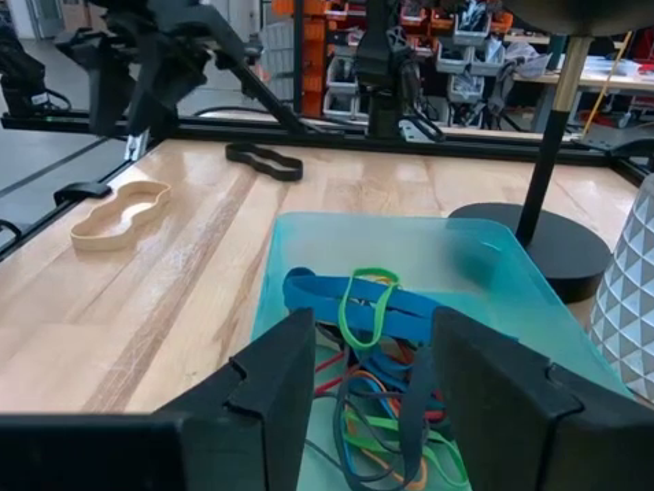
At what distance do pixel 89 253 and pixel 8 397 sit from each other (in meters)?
0.174

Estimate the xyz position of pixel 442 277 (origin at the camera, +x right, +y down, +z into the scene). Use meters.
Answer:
(0.100, 0.028, 0.388)

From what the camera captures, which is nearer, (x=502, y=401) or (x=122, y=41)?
(x=502, y=401)

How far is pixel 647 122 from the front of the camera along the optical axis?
11.648 ft

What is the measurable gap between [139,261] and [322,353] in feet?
0.677

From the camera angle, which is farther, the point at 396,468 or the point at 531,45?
the point at 531,45

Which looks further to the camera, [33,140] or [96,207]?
[33,140]

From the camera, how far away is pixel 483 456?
0.079 meters

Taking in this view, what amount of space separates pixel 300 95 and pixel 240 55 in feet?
7.609

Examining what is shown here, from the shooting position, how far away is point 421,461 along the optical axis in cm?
23.2

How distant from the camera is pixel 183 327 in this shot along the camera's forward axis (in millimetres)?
335

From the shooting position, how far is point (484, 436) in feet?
0.256

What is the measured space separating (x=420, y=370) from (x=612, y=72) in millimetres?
2493

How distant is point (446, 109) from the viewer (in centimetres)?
225.4

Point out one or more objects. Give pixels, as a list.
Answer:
- tan band (119, 220)
- black band (265, 161)

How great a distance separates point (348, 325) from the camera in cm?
28.8

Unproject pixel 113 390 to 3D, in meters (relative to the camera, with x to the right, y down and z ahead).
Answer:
(-0.135, 0.092, 0.281)

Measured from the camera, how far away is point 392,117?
712mm
